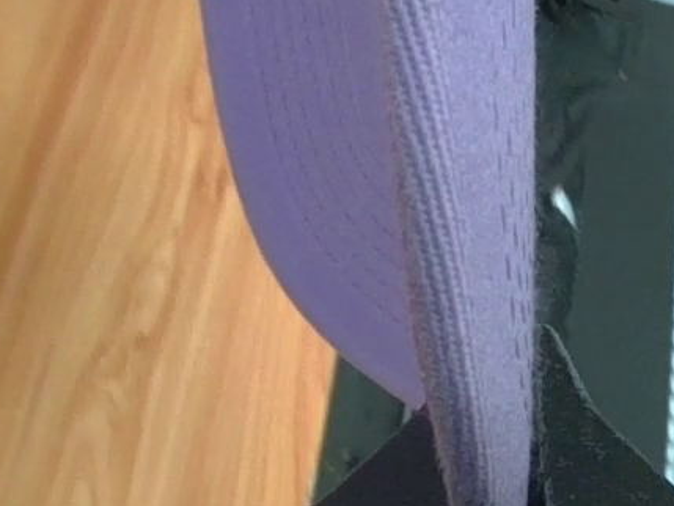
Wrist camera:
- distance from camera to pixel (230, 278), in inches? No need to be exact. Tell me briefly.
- From the viewpoint of this photo, pixel (230, 278) is 16 inches away.
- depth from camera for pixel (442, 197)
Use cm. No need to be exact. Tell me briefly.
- In this image, the depth of pixel (442, 197) is roughly 7 centimetres.
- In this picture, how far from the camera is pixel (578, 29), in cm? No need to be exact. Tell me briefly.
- Pixel (578, 29) lies at roughly 49 centimetres from the camera.
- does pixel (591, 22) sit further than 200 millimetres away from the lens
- yes
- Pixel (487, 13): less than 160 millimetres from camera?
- yes
